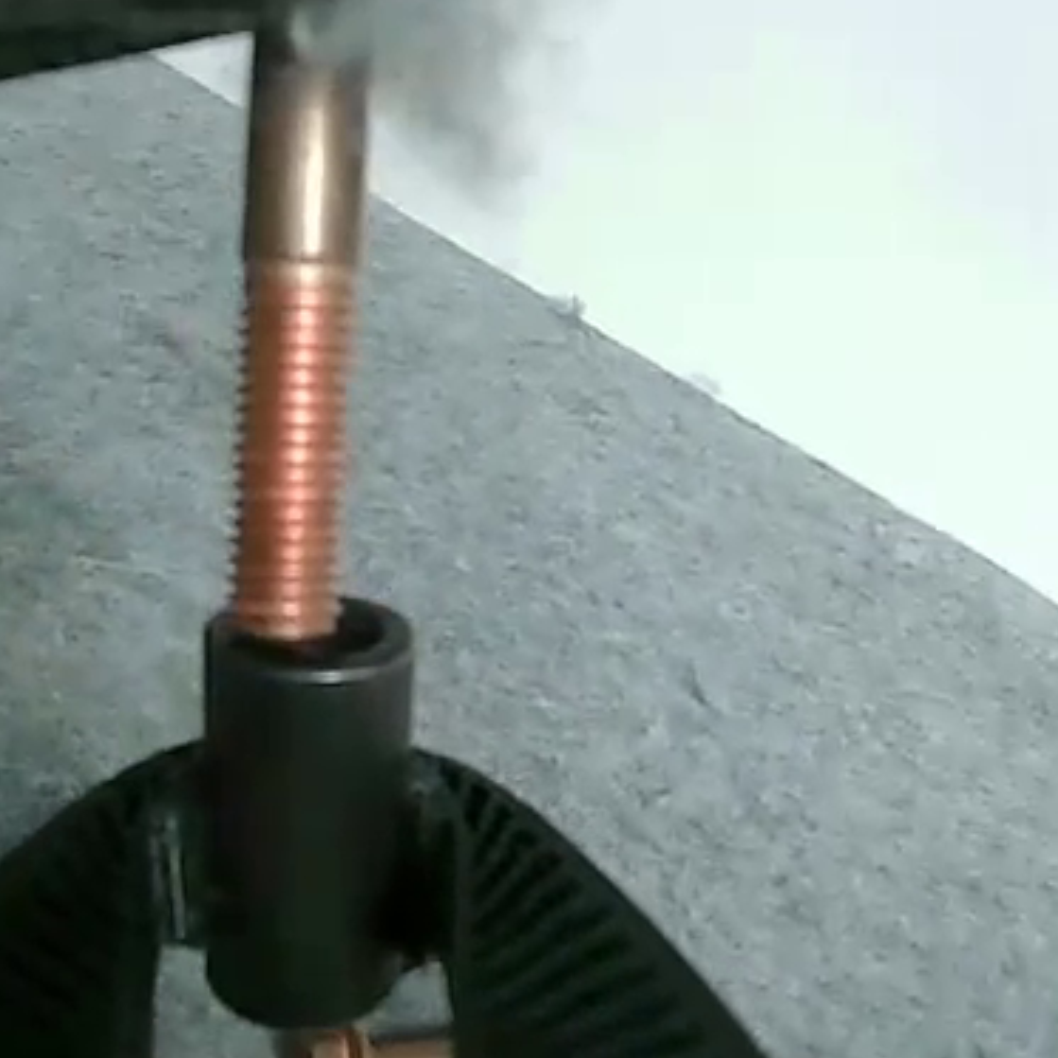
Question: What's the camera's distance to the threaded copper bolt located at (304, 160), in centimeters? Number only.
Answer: 10.8

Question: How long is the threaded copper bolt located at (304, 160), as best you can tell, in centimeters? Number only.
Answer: 4.9

